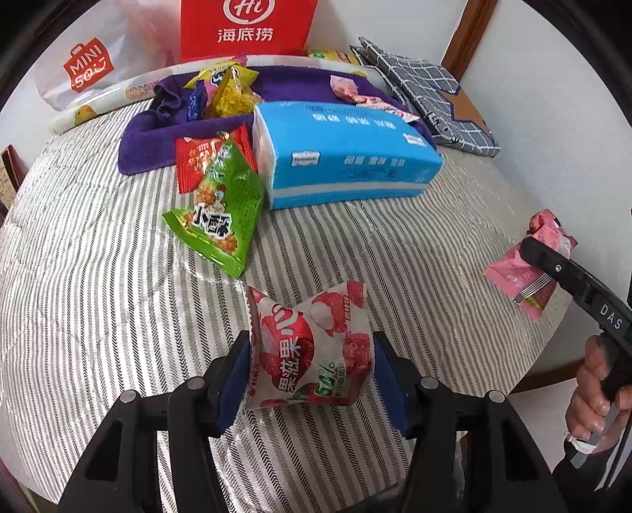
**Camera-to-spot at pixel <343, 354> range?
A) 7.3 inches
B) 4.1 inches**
B) 4.1 inches

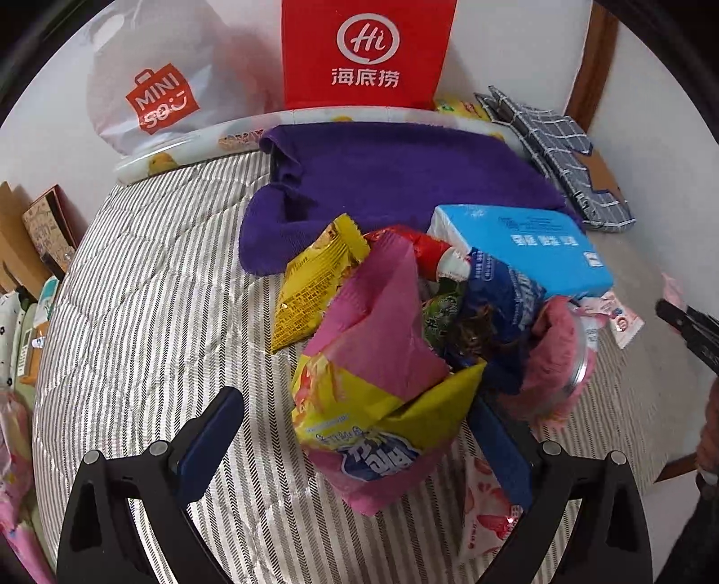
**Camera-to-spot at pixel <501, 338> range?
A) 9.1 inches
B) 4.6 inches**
B) 4.6 inches

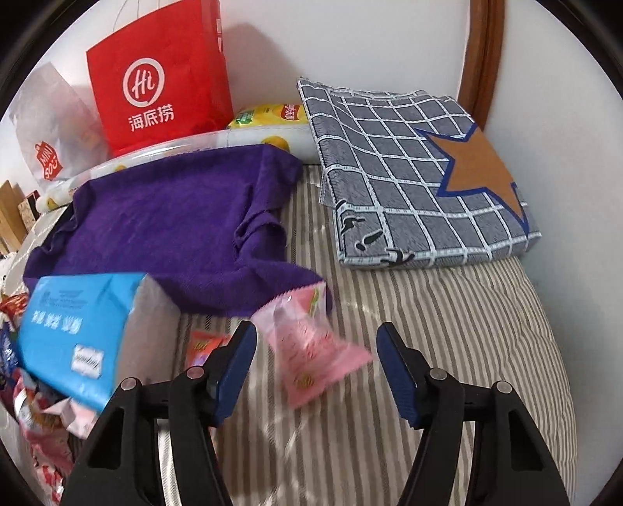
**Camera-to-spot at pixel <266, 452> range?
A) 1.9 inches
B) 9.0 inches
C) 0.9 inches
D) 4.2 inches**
D) 4.2 inches

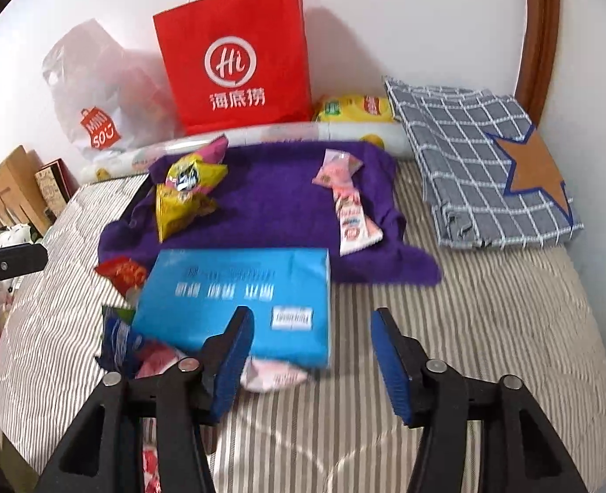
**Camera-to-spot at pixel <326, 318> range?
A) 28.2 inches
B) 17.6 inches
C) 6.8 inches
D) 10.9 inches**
C) 6.8 inches

